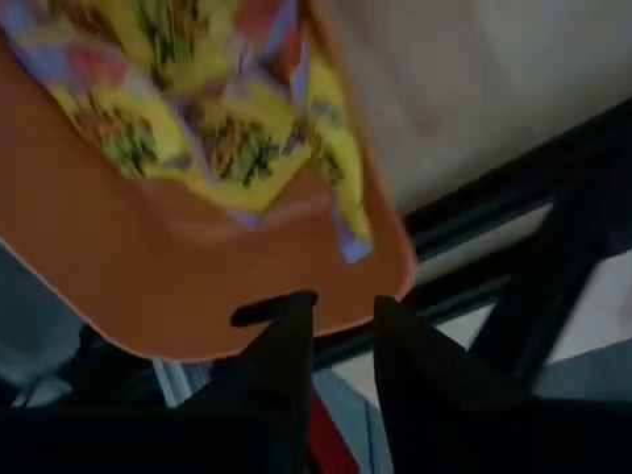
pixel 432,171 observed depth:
227 mm
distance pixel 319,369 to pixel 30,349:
1838 mm
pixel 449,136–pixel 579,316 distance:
168 mm
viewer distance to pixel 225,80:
183 mm
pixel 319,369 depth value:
303 mm
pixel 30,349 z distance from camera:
1673 mm
